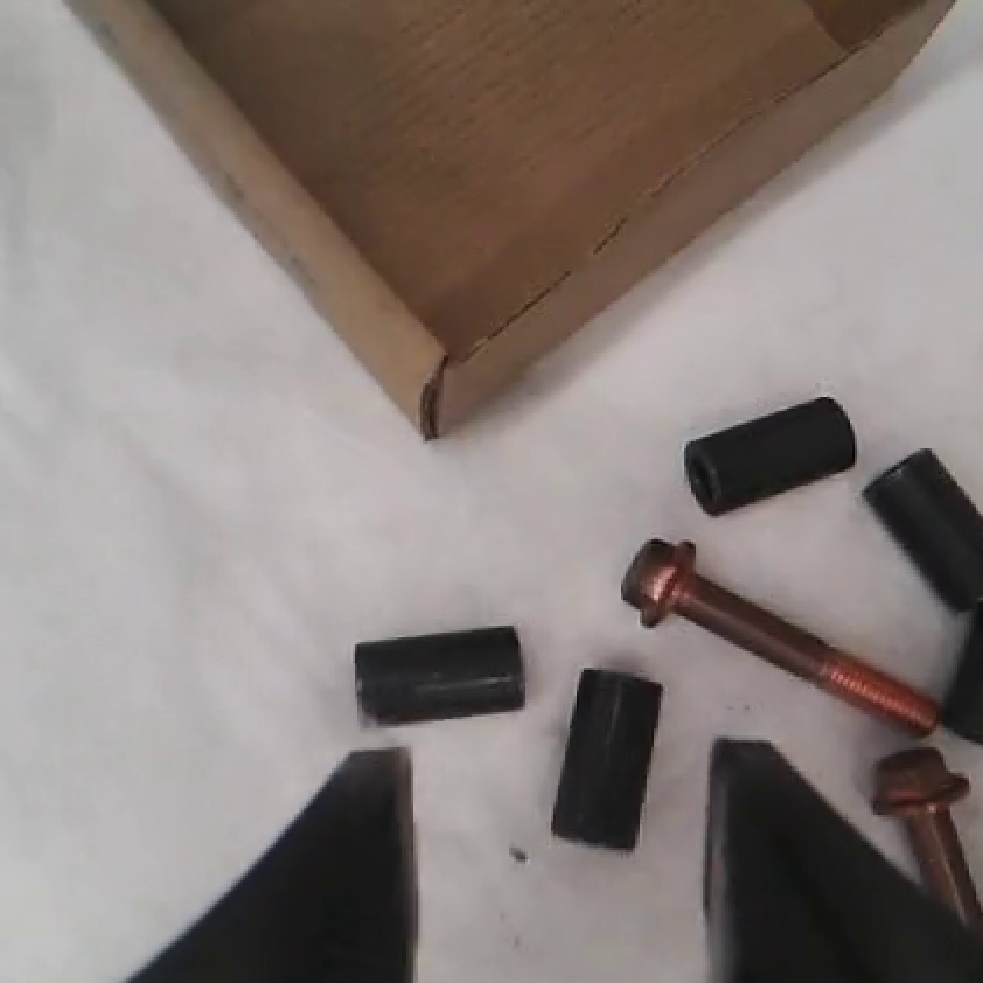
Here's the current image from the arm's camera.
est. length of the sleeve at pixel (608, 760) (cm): 3
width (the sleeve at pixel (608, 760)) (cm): 2
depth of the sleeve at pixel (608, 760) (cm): 23
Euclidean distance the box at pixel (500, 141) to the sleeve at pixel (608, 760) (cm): 14
